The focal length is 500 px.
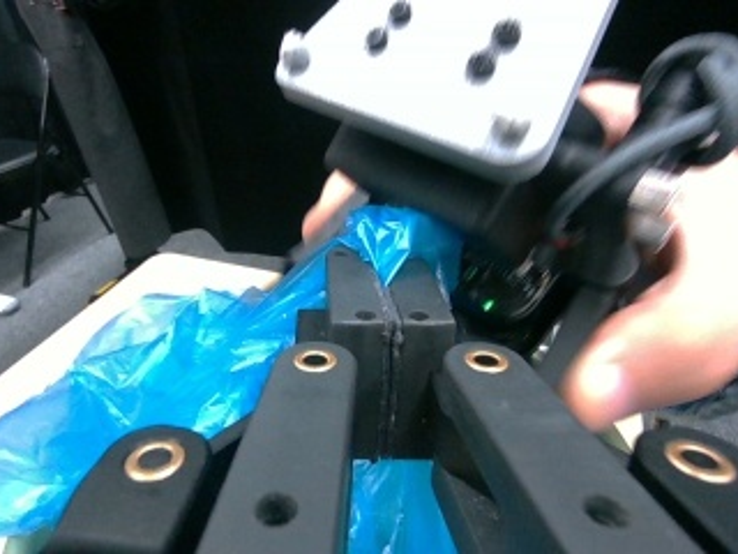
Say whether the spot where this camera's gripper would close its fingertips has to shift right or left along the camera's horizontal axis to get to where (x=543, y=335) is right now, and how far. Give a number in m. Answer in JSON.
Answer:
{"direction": "right", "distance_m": 0.043}

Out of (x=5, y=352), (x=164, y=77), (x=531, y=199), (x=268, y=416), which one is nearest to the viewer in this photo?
(x=268, y=416)

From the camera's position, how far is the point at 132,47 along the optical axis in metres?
1.217

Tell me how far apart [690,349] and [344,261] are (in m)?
0.082

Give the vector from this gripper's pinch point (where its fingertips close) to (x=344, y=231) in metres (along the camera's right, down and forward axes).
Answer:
(-0.007, -0.018, 0.007)

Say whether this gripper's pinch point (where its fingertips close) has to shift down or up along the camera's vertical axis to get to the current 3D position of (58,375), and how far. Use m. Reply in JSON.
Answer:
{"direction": "down", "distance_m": 0.094}

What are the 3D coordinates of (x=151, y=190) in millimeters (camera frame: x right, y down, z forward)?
(-672, -267, 1494)

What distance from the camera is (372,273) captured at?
10.2cm

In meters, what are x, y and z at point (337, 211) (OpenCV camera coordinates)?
(-0.009, -0.019, 0.146)

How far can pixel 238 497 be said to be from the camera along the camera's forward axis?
4.9 cm

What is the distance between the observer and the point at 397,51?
103 mm

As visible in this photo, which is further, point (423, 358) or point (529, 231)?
point (529, 231)

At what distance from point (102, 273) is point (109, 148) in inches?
25.58

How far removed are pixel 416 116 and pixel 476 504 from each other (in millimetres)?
69

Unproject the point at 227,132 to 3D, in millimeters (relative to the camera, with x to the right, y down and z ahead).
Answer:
(-355, -360, 1225)

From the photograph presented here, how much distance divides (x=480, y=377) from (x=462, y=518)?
2.1 centimetres

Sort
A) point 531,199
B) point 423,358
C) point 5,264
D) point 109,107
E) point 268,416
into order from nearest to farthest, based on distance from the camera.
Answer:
point 268,416
point 423,358
point 531,199
point 109,107
point 5,264

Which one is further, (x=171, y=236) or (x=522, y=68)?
(x=171, y=236)

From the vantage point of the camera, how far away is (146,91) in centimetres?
127.9

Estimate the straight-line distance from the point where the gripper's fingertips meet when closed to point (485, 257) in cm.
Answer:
3.4

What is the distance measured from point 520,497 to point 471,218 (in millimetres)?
70

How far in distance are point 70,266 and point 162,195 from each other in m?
0.697

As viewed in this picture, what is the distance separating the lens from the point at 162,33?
115.3 centimetres

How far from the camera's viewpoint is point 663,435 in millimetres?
64

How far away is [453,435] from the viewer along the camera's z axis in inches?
3.10

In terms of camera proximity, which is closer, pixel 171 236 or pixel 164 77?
pixel 164 77

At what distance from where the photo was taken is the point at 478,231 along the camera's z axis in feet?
0.378
